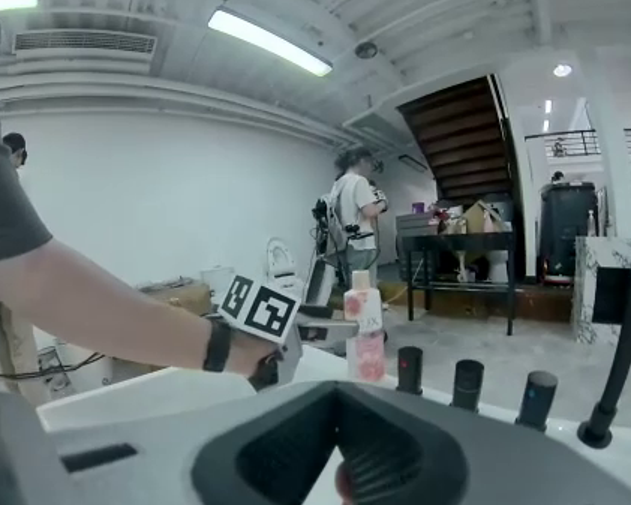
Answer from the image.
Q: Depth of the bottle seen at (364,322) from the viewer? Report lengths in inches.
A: Approx. 15 in
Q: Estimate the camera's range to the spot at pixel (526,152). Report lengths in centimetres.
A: Approx. 171 cm
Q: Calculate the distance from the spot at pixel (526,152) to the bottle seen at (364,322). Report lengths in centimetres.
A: Approx. 281 cm
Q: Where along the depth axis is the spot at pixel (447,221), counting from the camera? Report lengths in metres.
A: Approx. 2.46 m
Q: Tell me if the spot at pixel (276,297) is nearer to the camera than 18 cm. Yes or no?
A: No
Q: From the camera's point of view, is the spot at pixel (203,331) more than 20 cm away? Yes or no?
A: Yes
